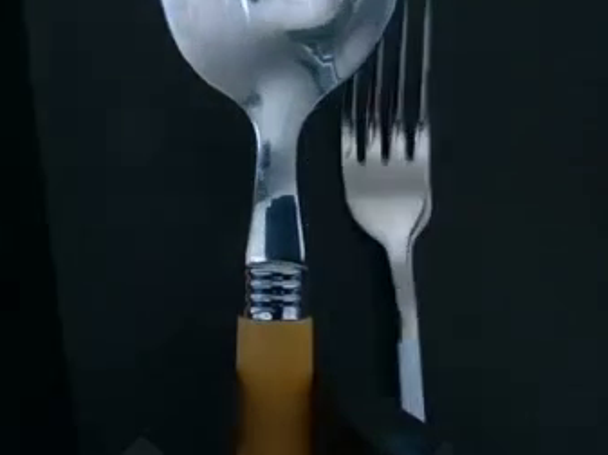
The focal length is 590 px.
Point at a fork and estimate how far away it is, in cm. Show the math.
Position in the image: (385, 154)
Edges: (349, 205), (430, 205)
Size in the image = 430 - 349 = 81 px
Real size: about 2.1 cm
Distance from the camera = focal length * real size / size in the image = 590 * 2.1 / 81 = 15.3 cm
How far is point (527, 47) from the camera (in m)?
0.154
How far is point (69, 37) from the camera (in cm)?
15.4
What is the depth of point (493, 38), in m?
0.154
